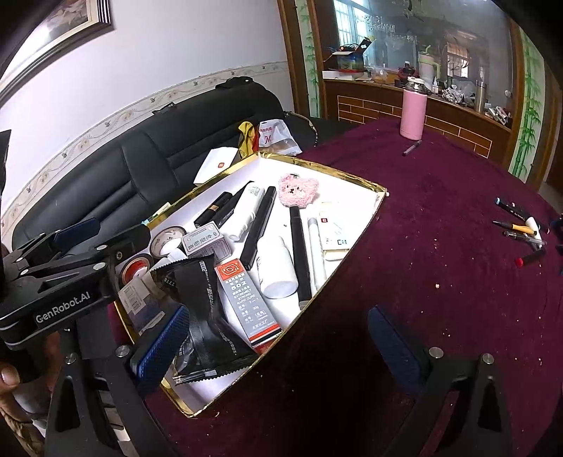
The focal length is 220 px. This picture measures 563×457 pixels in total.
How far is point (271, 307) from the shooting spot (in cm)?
20.2

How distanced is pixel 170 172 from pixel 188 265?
0.904 meters

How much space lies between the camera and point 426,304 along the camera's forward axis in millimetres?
183

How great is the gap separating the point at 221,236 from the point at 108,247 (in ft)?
0.443

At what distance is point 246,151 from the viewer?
1.130 meters

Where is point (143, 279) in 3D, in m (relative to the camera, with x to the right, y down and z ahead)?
(-0.146, 0.040, 0.199)

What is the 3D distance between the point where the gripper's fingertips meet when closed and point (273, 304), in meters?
0.078

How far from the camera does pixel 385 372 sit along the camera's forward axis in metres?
0.148

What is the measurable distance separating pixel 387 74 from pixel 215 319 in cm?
139.6

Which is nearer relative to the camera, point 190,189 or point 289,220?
point 289,220

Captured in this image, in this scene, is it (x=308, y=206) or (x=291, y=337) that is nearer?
(x=291, y=337)

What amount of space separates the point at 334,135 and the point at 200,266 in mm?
1141

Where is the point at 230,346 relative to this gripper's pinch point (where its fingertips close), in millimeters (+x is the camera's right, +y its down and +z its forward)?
(-39, 45, 23)

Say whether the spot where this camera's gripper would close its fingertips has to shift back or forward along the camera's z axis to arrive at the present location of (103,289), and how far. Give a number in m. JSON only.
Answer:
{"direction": "back", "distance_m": 0.052}

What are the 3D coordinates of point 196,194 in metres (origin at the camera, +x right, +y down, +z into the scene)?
(-0.121, -0.071, 0.298)

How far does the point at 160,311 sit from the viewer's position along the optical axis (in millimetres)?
171

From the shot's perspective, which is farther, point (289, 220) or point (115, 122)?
point (115, 122)

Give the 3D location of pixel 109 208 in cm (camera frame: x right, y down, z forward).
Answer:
(-77.5, -15.4, 75.9)

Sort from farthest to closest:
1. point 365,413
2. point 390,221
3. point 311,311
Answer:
1. point 390,221
2. point 311,311
3. point 365,413

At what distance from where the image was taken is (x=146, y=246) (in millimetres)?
139

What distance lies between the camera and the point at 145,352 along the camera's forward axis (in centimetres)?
6.5

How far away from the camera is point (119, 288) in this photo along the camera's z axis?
0.701 ft

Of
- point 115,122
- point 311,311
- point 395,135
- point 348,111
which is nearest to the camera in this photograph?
point 311,311

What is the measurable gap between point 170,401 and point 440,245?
0.362 m

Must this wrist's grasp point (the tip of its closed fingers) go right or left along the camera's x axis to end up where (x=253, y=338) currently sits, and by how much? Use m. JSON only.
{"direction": "left", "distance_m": 0.020}

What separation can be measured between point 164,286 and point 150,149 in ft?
3.095

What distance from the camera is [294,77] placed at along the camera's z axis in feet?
4.022
